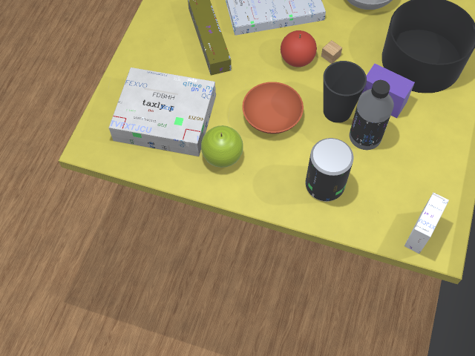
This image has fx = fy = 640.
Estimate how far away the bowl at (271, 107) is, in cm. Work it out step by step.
Physical size ~ 11.5 cm
Endpoints: (244, 114), (301, 100)
Apparent size = sqrt((301 - 244)**2 + (114 - 100)**2) = 59 px
Depth = focal length * physical size / apparent size = 640 * 11.5 / 59 = 124.7 cm
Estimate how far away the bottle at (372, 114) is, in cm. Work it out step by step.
Physical size ~ 5.9 cm
Endpoints: (356, 109), (388, 120)
Apparent size = sqrt((388 - 356)**2 + (120 - 109)**2) = 34 px
Depth = focal length * physical size / apparent size = 640 * 5.9 / 34 = 111.1 cm
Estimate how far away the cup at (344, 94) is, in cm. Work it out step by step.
Physical size ~ 11.8 cm
Endpoints: (344, 61), (344, 121)
Apparent size = 121 - 61 = 60 px
Depth = focal length * physical size / apparent size = 640 * 11.8 / 60 = 125.9 cm
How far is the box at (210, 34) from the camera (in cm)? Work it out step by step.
Physical size ~ 4.6 cm
Endpoints: (199, 38), (220, 31)
Apparent size = sqrt((220 - 199)**2 + (38 - 31)**2) = 22 px
Depth = focal length * physical size / apparent size = 640 * 4.6 / 22 = 133.8 cm
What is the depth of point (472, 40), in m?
1.251
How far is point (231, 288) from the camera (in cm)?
204.4
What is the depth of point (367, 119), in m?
1.135
